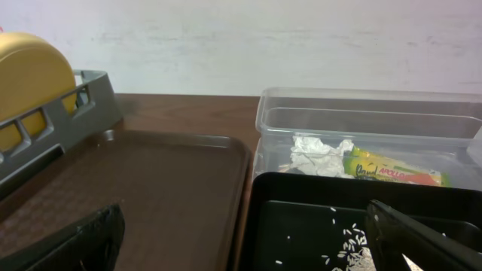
In the end effector frame, what up/down move lines me up with the black tray at pixel (x=294, y=234)?
The black tray at pixel (x=294, y=234) is 147 mm down.
Where is the black tray at pixel (x=294, y=234) left-right relative to the gripper fingers, and how far?
Probably 62 mm to the right.
How much further along its pointing direction must the tool tip go to reach the level of the black tray at pixel (x=294, y=234)?
The black tray at pixel (x=294, y=234) is 133 mm ahead.
